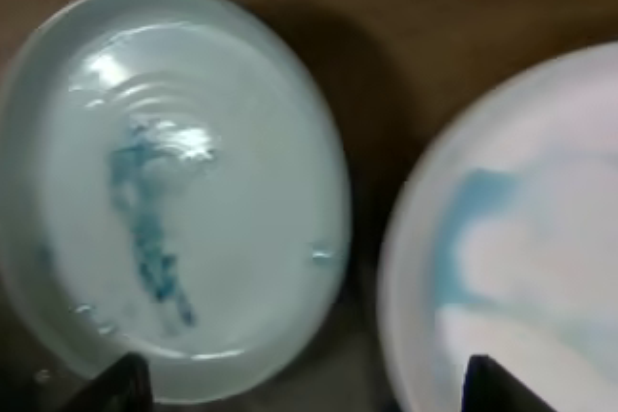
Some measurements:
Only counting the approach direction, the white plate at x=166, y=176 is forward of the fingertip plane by 18.9 centimetres.
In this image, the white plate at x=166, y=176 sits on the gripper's left.
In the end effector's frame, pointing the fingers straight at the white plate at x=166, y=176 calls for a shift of 6.7 centimetres left and 5.9 centimetres down.
